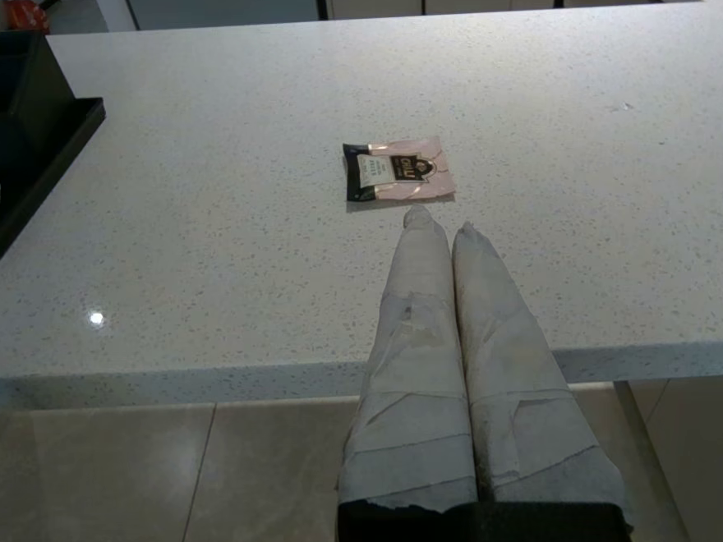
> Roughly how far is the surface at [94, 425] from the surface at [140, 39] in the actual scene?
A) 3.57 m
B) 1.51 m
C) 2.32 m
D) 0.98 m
D)
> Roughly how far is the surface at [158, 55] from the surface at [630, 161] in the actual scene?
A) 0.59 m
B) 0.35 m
A)
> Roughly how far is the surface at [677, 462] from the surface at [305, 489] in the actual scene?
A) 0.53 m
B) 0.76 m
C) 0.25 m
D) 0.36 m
B)
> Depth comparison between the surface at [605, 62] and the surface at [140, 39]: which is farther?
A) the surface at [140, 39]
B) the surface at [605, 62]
A)
